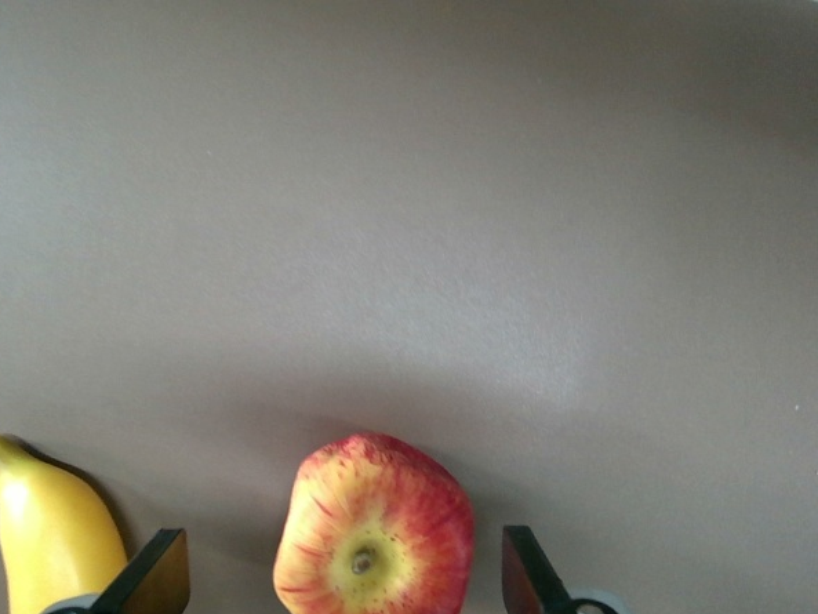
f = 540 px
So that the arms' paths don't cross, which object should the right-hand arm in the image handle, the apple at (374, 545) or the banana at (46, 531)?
the apple

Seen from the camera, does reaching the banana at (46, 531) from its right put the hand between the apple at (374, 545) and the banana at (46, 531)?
yes

